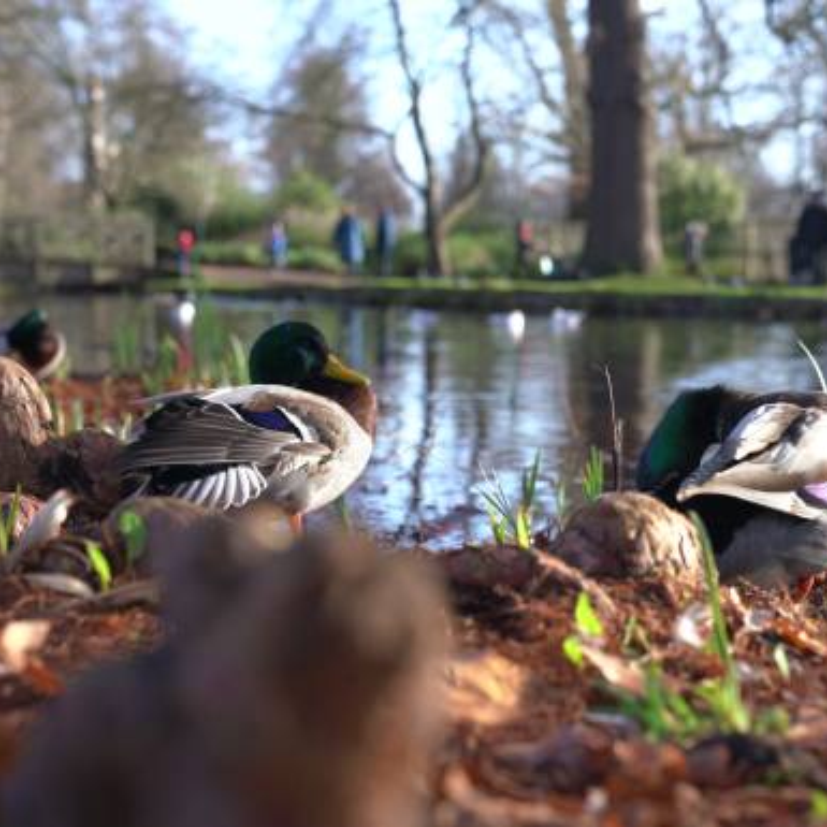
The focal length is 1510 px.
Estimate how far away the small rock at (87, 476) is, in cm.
426.6
